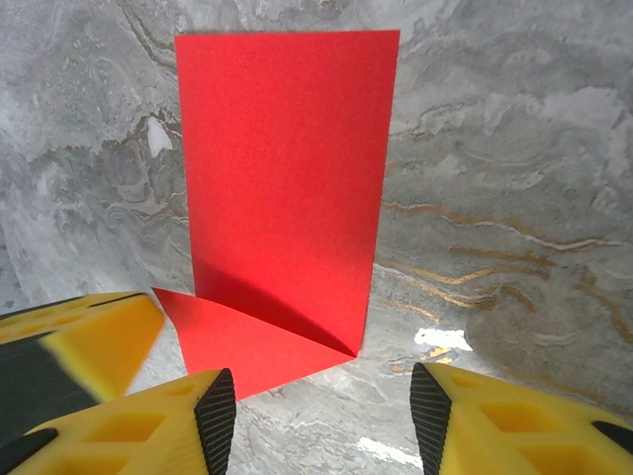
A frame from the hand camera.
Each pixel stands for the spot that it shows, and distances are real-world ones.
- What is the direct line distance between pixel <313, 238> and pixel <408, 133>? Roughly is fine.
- approx. 5 centimetres
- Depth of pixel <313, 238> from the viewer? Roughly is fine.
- approx. 13 centimetres
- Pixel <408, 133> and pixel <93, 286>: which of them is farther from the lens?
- pixel <93, 286>
